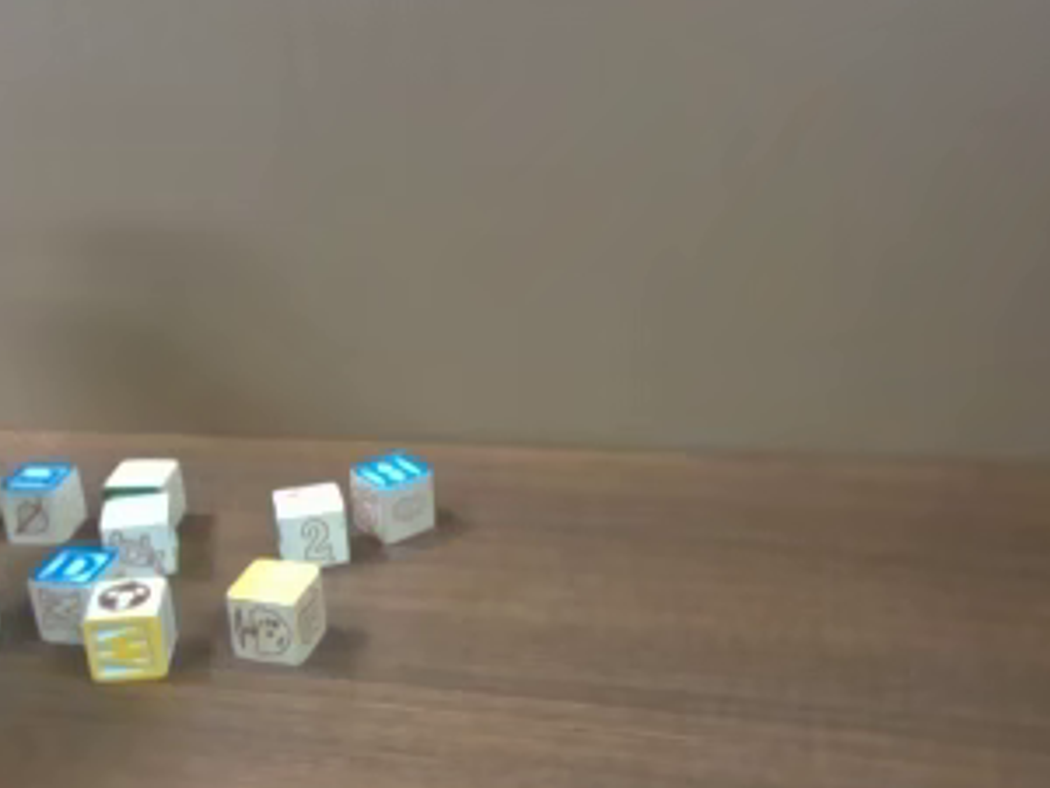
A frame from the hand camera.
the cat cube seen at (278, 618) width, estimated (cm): 4
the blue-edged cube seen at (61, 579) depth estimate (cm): 47
